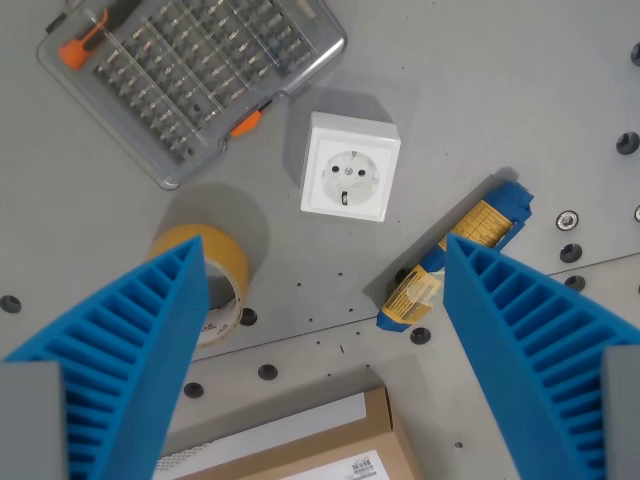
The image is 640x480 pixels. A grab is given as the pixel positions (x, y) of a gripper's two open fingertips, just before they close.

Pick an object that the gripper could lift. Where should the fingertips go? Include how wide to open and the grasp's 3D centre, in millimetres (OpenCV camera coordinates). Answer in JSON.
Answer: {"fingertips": [[291, 155], [402, 172]], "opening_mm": 83, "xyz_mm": [18, -60, 441]}

